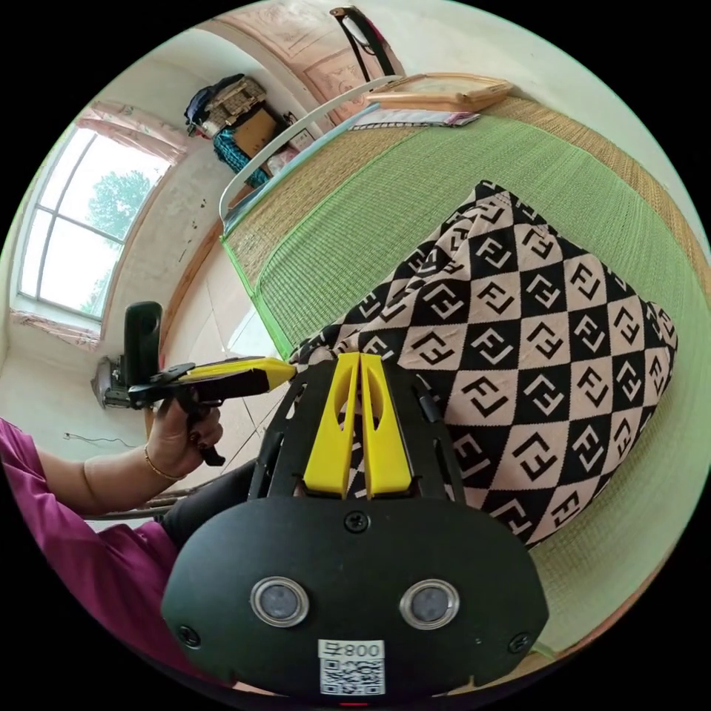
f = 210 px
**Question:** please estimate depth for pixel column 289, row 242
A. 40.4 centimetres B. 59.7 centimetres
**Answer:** A. 40.4 centimetres

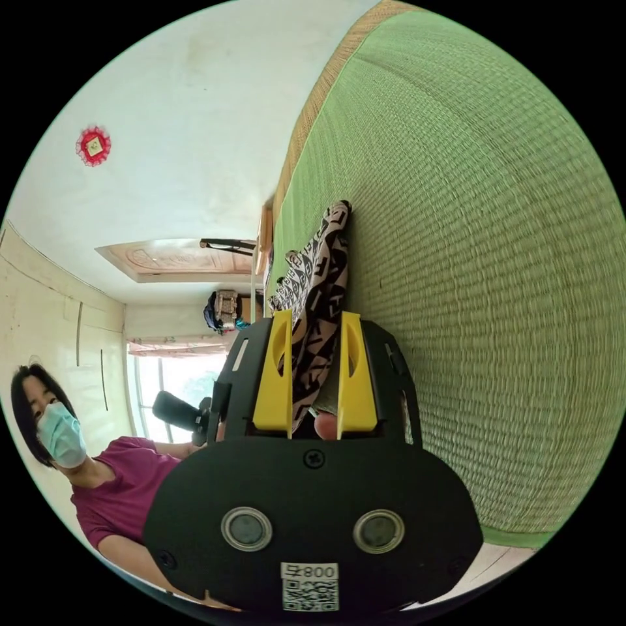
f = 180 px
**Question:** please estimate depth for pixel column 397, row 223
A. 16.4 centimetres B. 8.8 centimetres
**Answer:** A. 16.4 centimetres

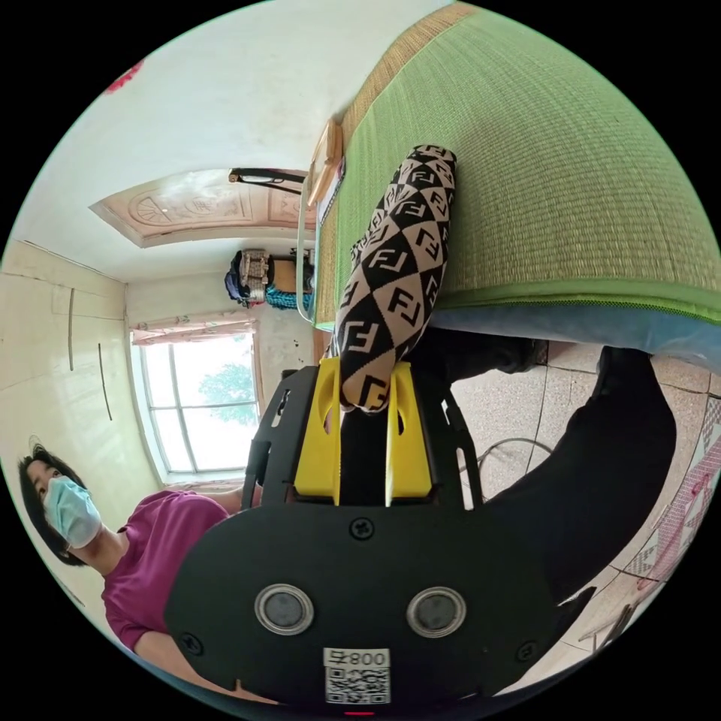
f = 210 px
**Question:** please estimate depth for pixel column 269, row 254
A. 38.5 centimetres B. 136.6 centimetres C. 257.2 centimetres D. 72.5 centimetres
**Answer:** C. 257.2 centimetres

